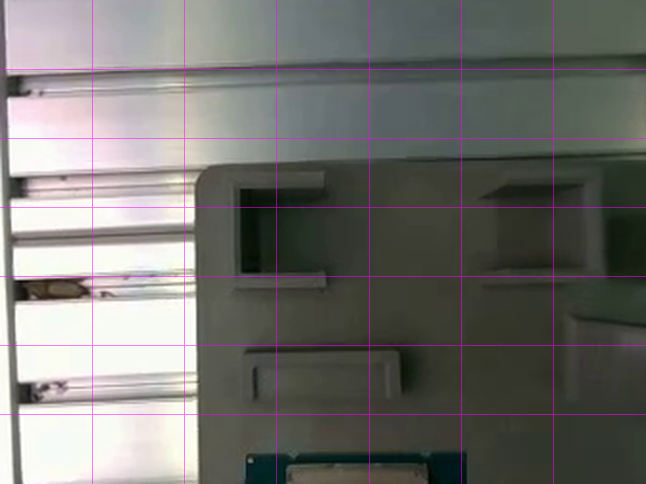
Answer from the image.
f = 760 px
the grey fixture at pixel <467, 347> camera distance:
28.9 centimeters
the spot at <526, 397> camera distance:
28.9 centimeters
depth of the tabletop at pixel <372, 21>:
30.0 centimeters
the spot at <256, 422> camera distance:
28.2 centimeters
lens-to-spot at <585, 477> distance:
29.0 centimeters
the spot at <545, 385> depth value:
29.0 centimeters
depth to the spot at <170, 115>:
29.4 centimeters
